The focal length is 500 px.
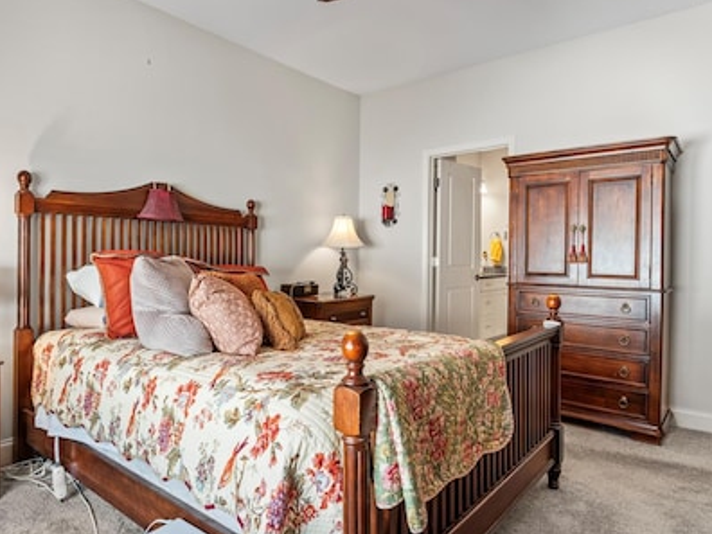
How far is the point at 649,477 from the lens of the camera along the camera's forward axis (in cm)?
278

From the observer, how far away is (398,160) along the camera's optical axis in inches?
194

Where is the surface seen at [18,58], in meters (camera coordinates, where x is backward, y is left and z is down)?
(-2.59, 1.88, -1.16)

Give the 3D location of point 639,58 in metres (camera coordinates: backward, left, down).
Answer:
(-3.68, -1.99, -1.48)

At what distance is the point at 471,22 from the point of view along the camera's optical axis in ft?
11.7

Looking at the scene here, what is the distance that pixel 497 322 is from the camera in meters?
6.01

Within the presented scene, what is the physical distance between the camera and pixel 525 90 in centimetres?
416

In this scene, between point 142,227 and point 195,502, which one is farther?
point 142,227

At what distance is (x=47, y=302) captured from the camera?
8.87 ft

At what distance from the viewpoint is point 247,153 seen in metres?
3.95

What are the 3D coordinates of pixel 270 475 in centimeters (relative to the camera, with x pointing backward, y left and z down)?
(-138, 24, 58)

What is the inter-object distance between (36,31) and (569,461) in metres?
3.92

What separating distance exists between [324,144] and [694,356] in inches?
132

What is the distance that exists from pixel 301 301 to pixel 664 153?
2643mm

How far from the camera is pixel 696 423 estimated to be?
356cm

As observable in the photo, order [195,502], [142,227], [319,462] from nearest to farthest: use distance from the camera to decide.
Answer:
[319,462], [195,502], [142,227]

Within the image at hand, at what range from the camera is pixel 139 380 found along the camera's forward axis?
189cm

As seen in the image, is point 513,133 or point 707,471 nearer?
point 707,471

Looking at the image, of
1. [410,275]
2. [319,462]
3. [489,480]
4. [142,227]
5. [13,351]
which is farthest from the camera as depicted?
[410,275]

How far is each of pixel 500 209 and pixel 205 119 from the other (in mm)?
4217

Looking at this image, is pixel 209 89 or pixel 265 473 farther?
pixel 209 89

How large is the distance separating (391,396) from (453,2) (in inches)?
111

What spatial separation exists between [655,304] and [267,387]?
269 centimetres
